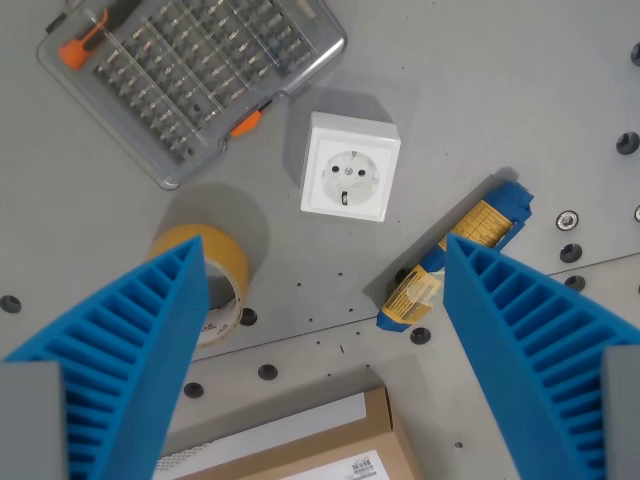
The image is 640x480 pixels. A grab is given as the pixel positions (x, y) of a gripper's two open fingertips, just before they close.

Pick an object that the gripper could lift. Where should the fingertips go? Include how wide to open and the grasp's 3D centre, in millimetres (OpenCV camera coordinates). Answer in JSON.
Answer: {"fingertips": [[291, 155], [402, 172]], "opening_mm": 83, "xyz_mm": [18, -60, 441]}

